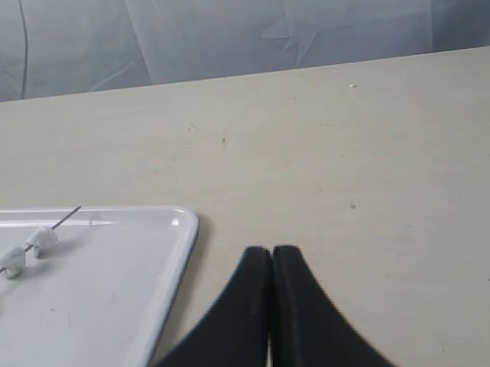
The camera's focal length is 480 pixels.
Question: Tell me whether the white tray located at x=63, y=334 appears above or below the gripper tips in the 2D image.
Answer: below

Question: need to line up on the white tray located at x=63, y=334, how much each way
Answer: 14.4 cm to the left, then 16.4 cm down

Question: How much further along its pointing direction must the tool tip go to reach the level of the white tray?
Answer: 17.3 cm

